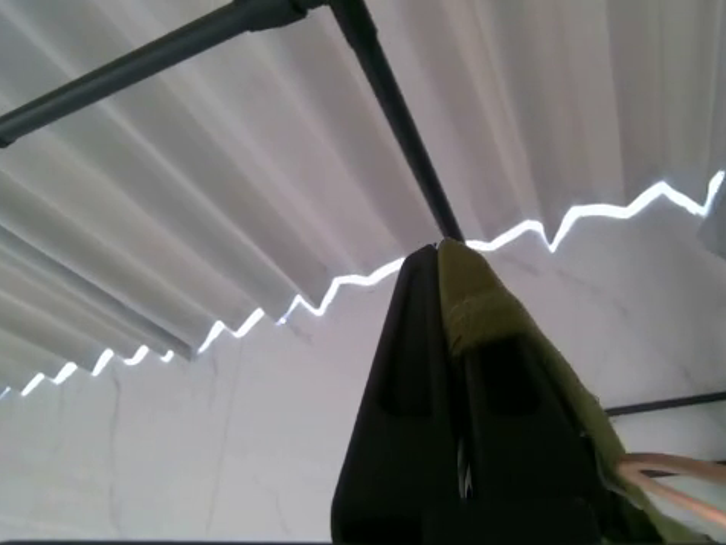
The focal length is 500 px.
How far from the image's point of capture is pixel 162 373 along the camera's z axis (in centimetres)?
185.7

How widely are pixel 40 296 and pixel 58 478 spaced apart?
0.658 metres

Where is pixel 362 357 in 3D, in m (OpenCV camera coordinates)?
(0.002, 0.263, 1.526)

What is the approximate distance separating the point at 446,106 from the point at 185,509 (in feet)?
4.477

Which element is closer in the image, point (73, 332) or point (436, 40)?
point (436, 40)

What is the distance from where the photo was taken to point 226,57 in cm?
105.2

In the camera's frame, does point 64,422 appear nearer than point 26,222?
No

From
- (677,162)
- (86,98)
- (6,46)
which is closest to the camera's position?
(86,98)

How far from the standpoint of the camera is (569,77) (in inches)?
41.48

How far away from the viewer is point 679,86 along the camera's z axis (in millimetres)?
1062

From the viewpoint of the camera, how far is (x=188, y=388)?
1.768m

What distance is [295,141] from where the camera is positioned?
1.235 m

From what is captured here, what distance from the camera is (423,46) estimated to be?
1.043 m

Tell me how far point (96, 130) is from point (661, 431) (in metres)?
1.447

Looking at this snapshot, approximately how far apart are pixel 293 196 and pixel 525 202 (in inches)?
25.80

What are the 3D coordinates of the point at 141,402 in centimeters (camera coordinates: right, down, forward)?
(-79.0, 46.6, 182.4)

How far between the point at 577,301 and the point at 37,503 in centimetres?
190.2

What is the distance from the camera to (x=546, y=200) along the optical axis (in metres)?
1.338

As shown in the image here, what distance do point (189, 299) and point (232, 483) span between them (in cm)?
60.5

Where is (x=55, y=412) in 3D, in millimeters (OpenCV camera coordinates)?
(-1180, 543, 1979)

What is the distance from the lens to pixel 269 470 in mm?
1464

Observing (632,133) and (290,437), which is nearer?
(632,133)

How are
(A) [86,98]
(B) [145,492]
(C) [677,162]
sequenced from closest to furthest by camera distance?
1. (A) [86,98]
2. (C) [677,162]
3. (B) [145,492]
